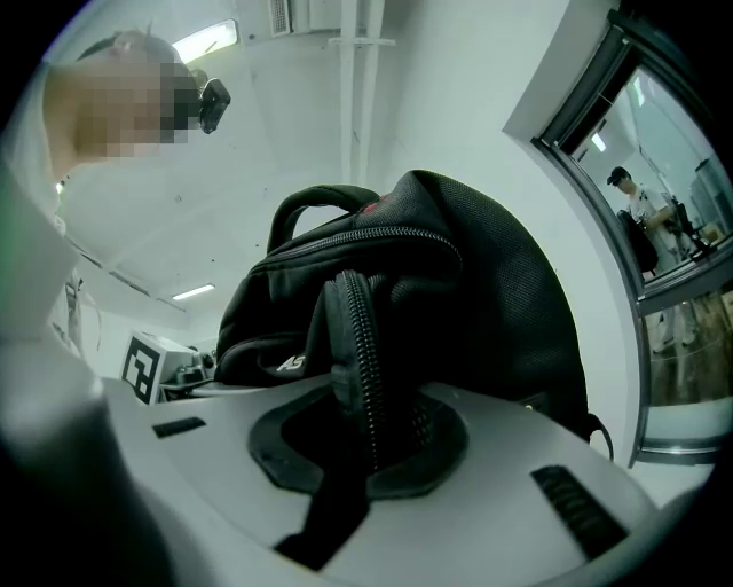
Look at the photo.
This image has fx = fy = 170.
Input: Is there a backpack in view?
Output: Yep
